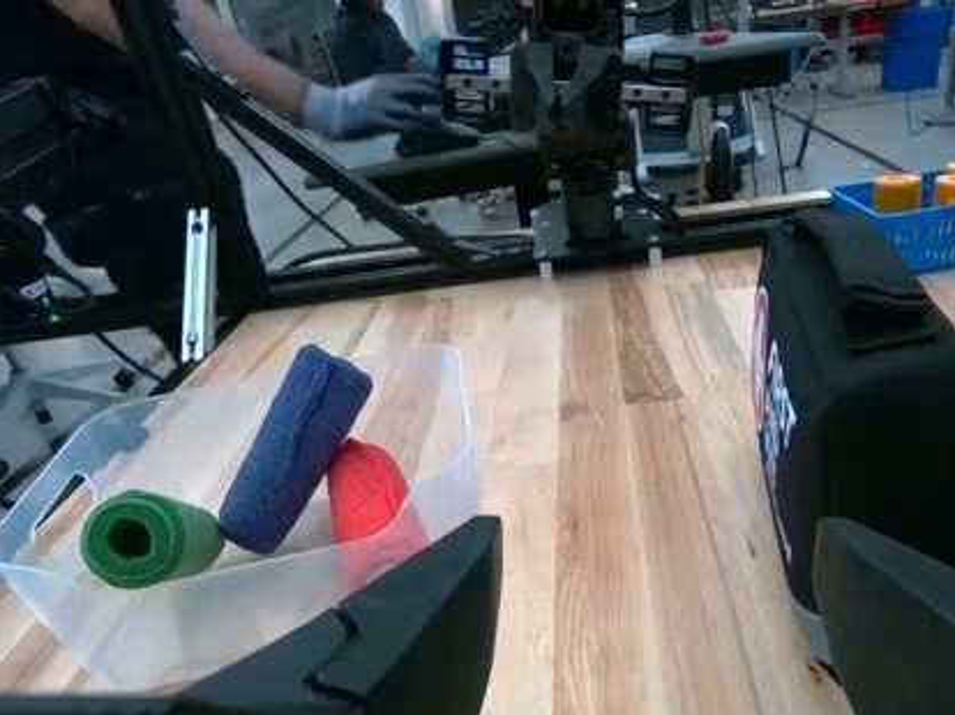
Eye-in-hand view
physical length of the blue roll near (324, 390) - 4.0 inches.
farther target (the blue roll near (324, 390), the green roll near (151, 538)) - The blue roll.
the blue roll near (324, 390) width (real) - 1.5 inches.
